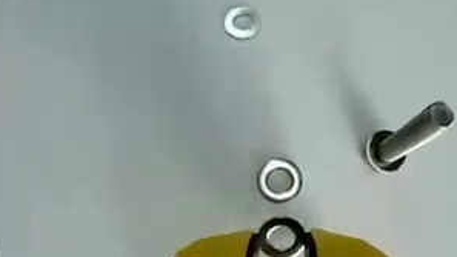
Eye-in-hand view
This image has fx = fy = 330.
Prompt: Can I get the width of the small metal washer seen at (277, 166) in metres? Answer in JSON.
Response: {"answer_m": 0.019}

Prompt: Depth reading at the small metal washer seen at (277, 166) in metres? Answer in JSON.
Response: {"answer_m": 0.143}

